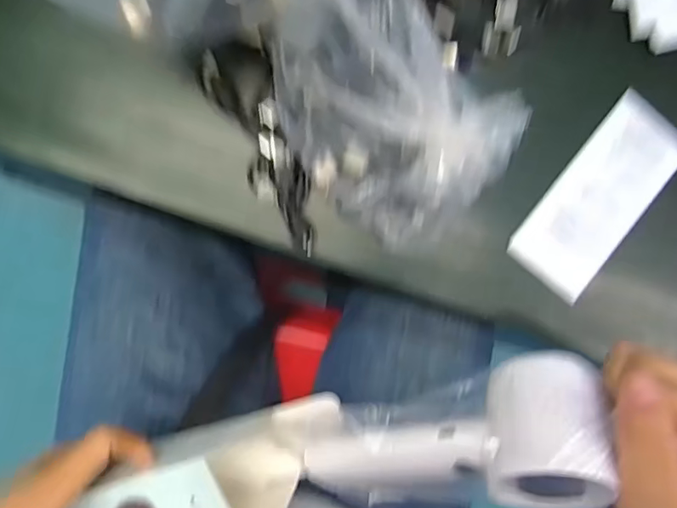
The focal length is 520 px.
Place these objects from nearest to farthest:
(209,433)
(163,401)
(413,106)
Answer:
1. (413,106)
2. (209,433)
3. (163,401)

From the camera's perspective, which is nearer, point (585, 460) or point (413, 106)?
point (585, 460)

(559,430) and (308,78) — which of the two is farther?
(308,78)

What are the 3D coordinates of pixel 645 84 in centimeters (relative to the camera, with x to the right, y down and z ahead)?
(20.0, -11.1, 31.2)

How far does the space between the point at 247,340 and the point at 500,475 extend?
0.350 metres

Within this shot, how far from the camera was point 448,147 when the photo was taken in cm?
24.5

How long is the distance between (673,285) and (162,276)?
1.430ft

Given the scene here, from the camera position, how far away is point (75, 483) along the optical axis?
325 mm

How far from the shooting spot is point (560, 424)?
0.208m

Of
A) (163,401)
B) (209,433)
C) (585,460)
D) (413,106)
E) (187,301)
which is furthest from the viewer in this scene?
(187,301)

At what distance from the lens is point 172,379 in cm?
47.5

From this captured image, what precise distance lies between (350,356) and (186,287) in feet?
0.572

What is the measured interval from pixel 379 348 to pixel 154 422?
0.194 metres

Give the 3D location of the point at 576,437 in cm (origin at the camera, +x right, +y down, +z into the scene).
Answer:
(10.0, 7.7, 20.5)

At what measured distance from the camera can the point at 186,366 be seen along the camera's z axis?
0.485m

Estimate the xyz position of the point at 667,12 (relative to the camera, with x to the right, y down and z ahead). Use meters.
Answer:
(0.198, -0.146, 0.286)

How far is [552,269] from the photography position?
304 mm

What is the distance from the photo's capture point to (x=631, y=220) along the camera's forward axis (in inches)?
11.87

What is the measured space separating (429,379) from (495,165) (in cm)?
25.0

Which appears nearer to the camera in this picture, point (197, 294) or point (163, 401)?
point (163, 401)

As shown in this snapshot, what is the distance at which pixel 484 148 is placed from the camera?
0.799 ft

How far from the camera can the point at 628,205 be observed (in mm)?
300
